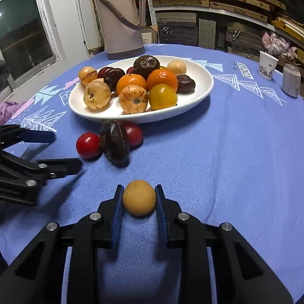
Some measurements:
Tell me by how much pixel 139,175 is farther from the camera than the small tan round fruit @ 139,198.
0.042 meters.
Less than 0.4 meters from the camera: is that where pixel 124,62 is? (Y/N)
Y.
Which one is more in the foreground, pixel 143,103 or the red tomato @ 88,145?
The red tomato @ 88,145.
Depth reading at the dark brown fruit @ 115,141?
0.131 meters.
Tell me whether pixel 61,42 is closer to the camera than the white plate @ 204,93. (Y/N)
N.
